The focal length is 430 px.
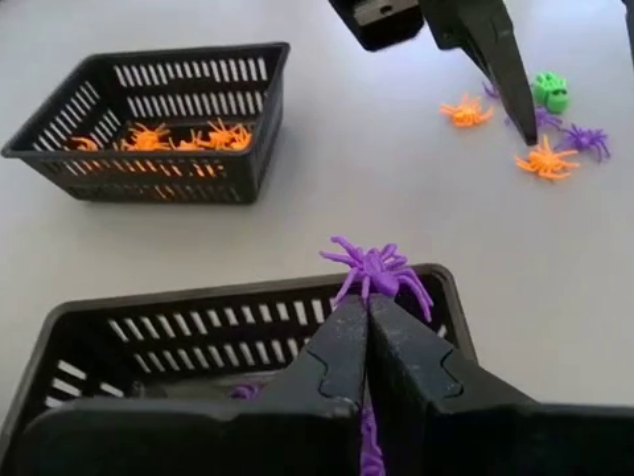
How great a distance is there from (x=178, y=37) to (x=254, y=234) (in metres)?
0.28

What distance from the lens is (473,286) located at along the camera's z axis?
0.21 metres

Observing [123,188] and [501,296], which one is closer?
[501,296]

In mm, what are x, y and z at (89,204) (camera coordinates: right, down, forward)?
(-151, -22, 280)

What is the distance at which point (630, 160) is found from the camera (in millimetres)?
250

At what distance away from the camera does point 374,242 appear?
0.764 feet

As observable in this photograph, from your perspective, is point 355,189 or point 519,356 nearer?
point 519,356

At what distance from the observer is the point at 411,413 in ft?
0.21

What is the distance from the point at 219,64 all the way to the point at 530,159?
0.684ft

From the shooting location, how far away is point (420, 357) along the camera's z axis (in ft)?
0.23

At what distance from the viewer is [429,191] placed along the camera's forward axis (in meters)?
0.25

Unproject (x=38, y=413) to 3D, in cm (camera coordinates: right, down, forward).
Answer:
(-9.6, 6.0, 14.3)

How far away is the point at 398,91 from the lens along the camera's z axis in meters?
0.32

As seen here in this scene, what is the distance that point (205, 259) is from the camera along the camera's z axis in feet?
0.78

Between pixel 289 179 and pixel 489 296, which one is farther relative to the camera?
pixel 289 179

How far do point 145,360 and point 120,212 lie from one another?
12.5cm

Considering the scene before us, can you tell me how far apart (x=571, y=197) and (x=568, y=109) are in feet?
0.28
